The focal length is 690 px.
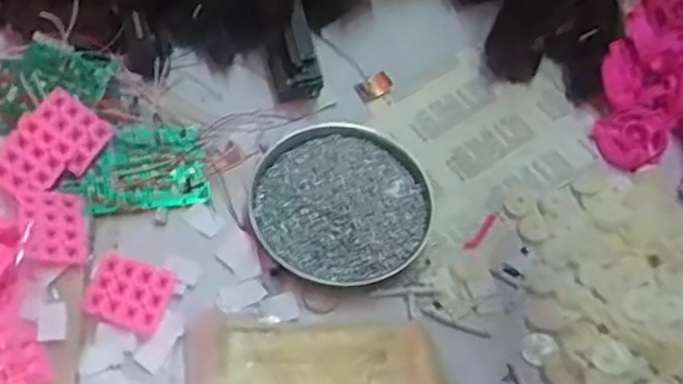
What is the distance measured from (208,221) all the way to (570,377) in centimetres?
28.3

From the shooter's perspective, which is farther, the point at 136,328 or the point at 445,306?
the point at 445,306

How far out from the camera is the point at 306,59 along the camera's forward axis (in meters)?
0.587

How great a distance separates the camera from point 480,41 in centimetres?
65.5

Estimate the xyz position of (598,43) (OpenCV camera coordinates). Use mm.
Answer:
(198, -114, 627)

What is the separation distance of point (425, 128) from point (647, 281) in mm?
200

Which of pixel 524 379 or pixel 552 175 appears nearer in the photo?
pixel 524 379

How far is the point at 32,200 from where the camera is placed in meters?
0.488

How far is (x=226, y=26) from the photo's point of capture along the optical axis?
23.98 inches

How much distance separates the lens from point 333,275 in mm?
518

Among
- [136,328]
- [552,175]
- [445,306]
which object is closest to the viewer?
[136,328]

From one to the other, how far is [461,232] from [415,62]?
17.5cm

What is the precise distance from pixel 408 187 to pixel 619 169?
17.2cm

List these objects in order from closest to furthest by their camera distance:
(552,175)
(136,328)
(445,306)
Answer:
(136,328)
(445,306)
(552,175)

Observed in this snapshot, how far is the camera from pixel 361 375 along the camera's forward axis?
1.526 ft

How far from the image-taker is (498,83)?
2.112 ft

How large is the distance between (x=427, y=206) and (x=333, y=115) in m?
0.115

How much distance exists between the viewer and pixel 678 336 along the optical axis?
1.690 ft

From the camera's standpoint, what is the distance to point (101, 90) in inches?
21.91

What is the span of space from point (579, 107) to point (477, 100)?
0.081 m

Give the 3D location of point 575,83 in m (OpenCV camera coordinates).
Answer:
(0.185, -0.085, 0.634)

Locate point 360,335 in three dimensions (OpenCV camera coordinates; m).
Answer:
(0.012, 0.100, 0.483)
